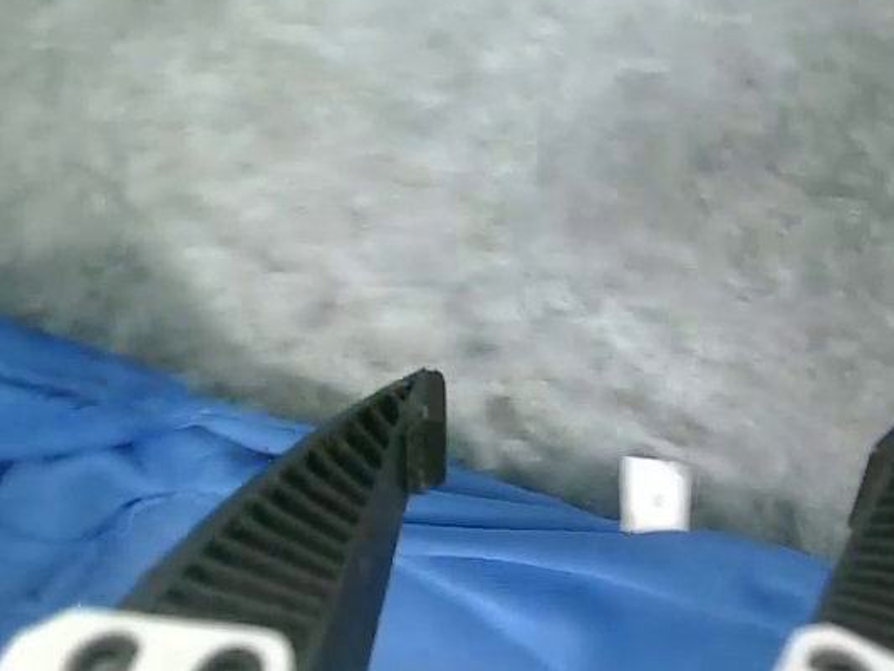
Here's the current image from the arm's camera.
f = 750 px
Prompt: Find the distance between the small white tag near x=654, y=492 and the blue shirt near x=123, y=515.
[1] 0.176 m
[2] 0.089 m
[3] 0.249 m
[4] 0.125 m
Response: 4

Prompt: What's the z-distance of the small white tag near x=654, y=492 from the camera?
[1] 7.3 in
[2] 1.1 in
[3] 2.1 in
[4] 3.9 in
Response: 1

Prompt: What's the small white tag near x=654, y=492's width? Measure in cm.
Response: 1.7 cm

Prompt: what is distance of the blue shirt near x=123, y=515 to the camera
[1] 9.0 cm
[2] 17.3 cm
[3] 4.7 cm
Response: 2

